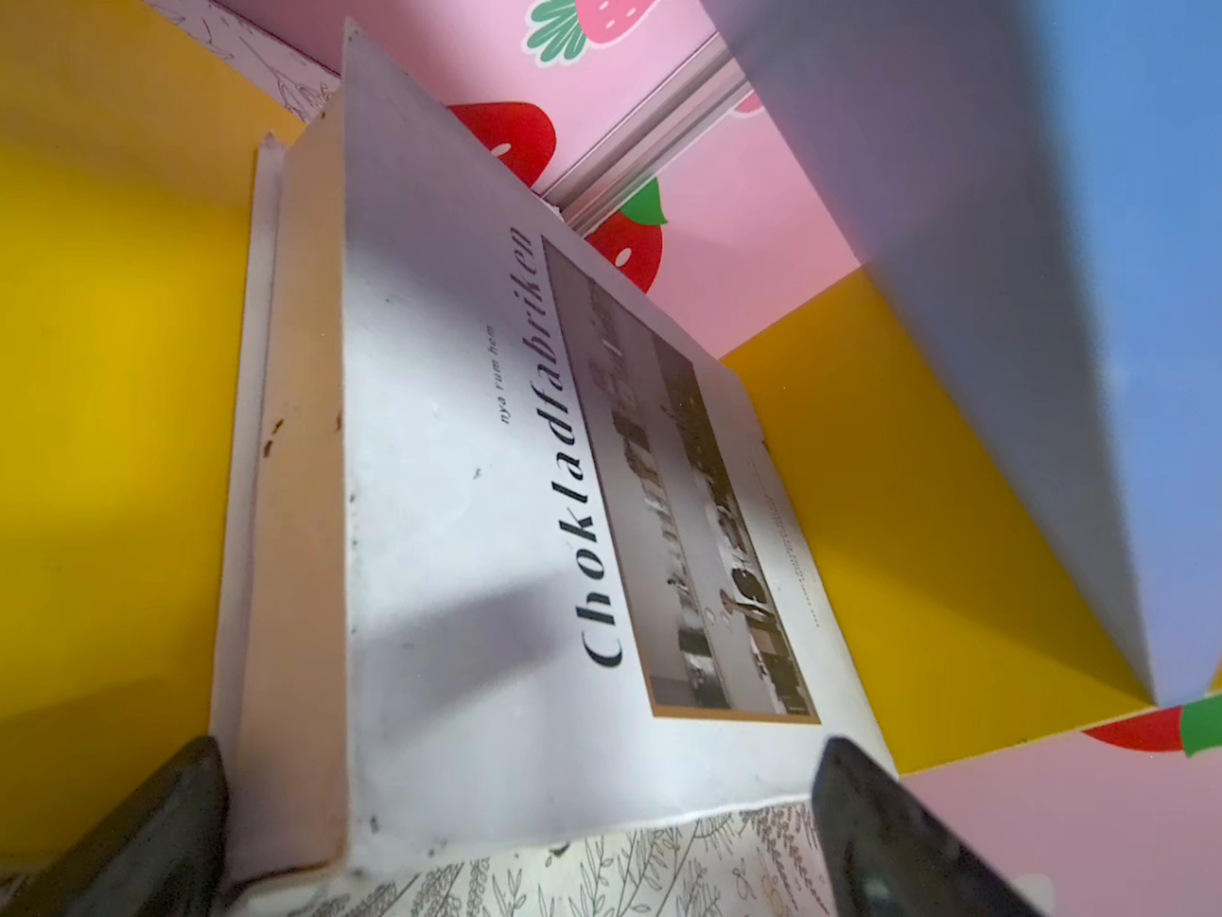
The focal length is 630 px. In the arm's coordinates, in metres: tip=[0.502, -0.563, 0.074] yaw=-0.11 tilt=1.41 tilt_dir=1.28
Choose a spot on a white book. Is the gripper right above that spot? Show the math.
White book: pixel (547, 653)
Where the gripper would land: (488, 789)
Error right in the picture ≈ 0.013 m
Error up in the picture ≈ 0.026 m
Picture right, in the arm's axes = (cos(yaw), sin(yaw)) = (cos(-0.11), sin(-0.11)) = (0.994, -0.110)
Picture up, in the arm's axes = (-sin(yaw), cos(yaw)) = (0.110, 0.994)
Move = error right * picture right + error up * picture up = 0.013 * (0.994, -0.110) + 0.026 * (0.110, 0.994) = (0.016, 0.024) m
Target = tip + move = (0.502, -0.563) + (0.016, 0.024) = (0.518, -0.539) m
Distance to move = sqrt(0.016^2 + 0.024^2) = 0.029 m
Lined up (within 0.02 m)? 0.029 >= 0.02, so no
